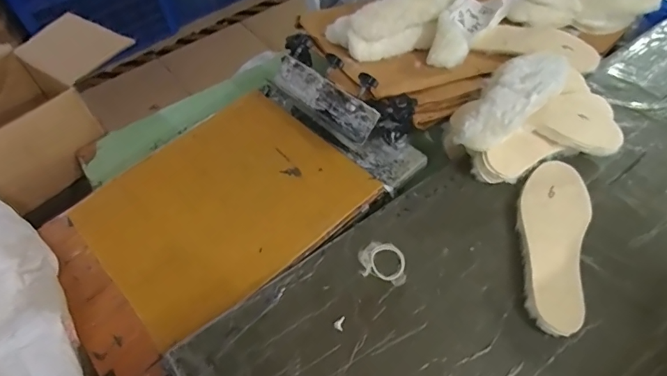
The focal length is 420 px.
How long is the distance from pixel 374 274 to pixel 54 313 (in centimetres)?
42.5

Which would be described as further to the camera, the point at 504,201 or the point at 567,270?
the point at 504,201

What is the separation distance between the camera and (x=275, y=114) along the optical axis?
2.697ft

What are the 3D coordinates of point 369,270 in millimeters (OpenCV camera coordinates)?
(51, 117, 597)

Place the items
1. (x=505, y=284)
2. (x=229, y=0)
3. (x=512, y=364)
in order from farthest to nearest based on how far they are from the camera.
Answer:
1. (x=229, y=0)
2. (x=505, y=284)
3. (x=512, y=364)

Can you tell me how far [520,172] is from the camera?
2.142ft

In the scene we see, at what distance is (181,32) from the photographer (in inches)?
91.12

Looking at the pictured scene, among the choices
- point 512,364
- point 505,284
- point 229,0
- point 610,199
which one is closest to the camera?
point 512,364

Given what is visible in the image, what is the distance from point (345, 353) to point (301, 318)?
2.86 inches

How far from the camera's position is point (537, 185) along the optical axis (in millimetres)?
652

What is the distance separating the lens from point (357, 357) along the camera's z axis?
21.12 inches

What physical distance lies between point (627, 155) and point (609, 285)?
0.25m

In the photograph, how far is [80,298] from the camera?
628mm

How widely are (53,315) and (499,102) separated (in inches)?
27.72

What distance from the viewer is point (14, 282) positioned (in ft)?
1.84

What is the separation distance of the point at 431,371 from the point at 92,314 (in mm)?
477

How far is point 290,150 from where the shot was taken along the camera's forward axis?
760 mm

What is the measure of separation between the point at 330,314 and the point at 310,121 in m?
0.39

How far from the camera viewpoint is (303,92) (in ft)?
2.54

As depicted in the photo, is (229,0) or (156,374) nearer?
(156,374)

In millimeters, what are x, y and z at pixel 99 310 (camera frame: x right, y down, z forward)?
(-338, 177, 611)

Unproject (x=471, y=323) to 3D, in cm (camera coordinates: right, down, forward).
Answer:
(18.1, 17.8, 55.6)

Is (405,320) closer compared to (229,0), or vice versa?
(405,320)
